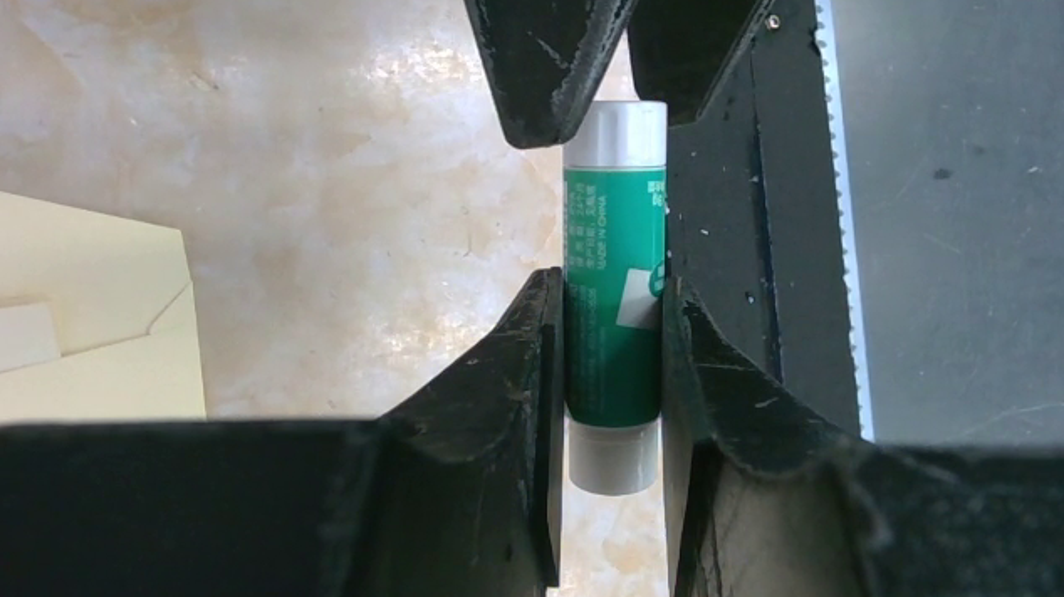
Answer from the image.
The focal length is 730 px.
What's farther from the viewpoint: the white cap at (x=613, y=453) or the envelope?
Farther: the envelope

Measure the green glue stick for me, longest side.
Looks like 2.9 inches.

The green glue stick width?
Roughly 0.7 inches.

